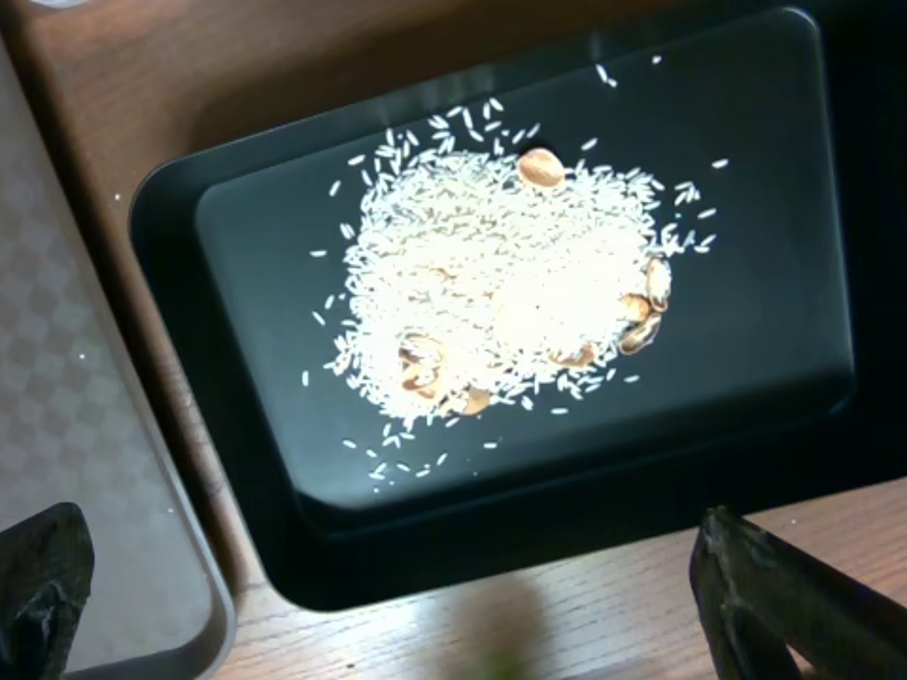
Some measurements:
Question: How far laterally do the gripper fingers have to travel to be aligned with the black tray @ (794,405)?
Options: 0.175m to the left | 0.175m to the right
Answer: 0.175m to the right

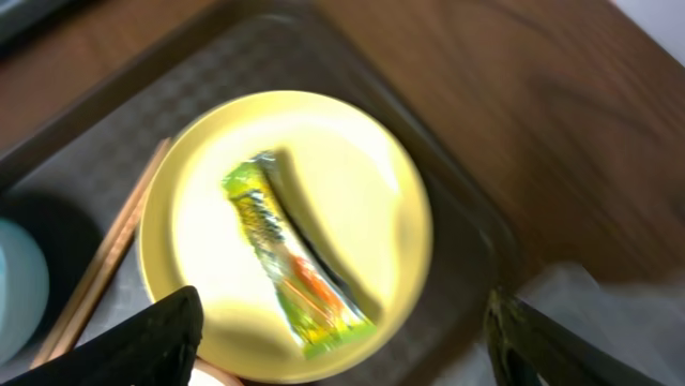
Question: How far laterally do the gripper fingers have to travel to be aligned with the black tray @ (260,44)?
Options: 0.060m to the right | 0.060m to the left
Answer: 0.060m to the left

